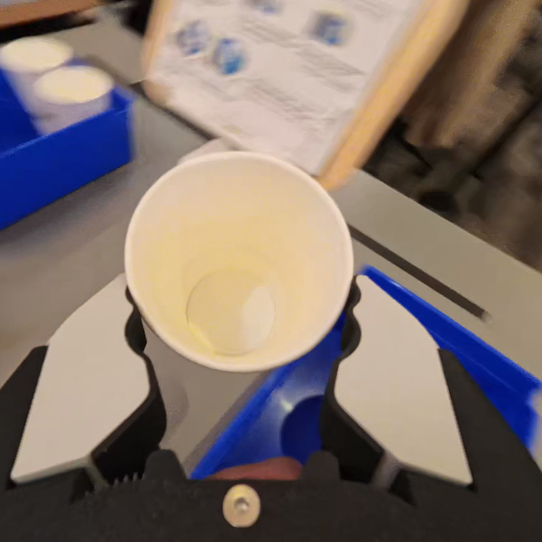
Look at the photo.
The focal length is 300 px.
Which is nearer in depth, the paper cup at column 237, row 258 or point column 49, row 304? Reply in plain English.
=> Looking at the paper cup at column 237, row 258 and point column 49, row 304, what sits nearer the lens is the paper cup at column 237, row 258.
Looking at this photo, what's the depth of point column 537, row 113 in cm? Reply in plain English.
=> Point column 537, row 113 sits 194.7 cm from the camera.
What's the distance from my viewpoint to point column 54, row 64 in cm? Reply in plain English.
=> By my estimate, point column 54, row 64 is 45.4 cm from the camera.
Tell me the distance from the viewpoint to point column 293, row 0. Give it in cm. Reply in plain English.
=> Point column 293, row 0 is at a depth of 36.3 cm.
